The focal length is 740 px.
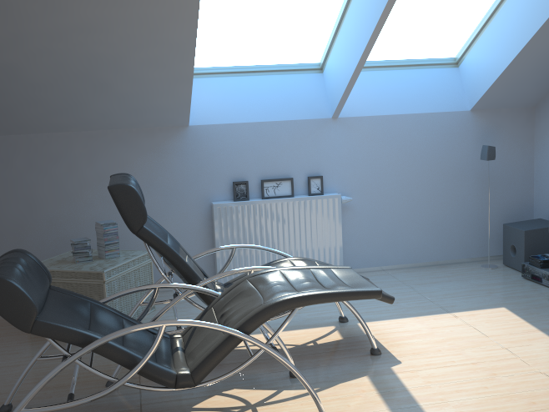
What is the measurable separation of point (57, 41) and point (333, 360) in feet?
9.47

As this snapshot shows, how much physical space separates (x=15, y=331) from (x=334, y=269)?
285 cm

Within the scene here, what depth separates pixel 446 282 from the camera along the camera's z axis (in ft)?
21.8

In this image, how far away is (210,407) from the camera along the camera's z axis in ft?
13.7

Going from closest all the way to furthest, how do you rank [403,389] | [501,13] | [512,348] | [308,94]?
[403,389] < [512,348] < [501,13] < [308,94]

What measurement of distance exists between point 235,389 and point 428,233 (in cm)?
342

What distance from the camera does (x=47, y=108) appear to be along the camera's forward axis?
6.02 meters

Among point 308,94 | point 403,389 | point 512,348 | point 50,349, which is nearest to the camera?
point 403,389

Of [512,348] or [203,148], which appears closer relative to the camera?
[512,348]

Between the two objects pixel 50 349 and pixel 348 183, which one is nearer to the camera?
pixel 50 349

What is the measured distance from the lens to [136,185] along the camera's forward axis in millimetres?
4825

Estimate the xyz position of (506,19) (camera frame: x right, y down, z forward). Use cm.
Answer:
(199, -160, 637)

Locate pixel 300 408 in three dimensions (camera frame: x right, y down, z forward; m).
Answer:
(0.15, 1.13, 4.11)

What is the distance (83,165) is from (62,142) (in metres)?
0.27

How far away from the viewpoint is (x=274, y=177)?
6.88m

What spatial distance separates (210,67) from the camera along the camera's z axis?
691 cm

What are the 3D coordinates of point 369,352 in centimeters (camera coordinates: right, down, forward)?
(64, 98, 495)

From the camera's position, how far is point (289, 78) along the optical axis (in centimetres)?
701

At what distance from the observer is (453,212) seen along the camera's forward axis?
7269 mm

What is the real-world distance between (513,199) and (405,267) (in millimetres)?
1298

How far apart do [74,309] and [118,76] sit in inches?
91.0

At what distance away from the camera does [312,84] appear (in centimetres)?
702

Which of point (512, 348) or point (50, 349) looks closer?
point (512, 348)
